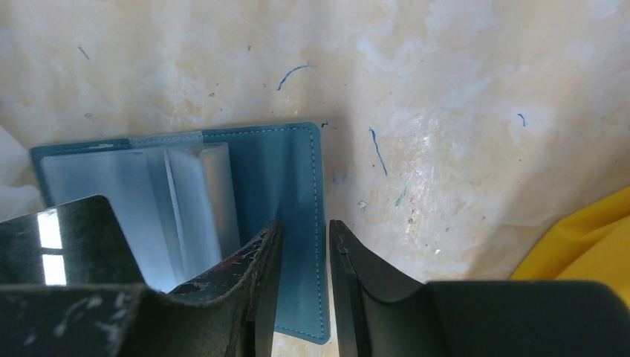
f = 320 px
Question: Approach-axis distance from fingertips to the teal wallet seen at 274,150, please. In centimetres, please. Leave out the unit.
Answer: 2.9

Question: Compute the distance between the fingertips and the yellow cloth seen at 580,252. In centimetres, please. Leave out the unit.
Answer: 12.2

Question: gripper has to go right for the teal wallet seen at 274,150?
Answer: no

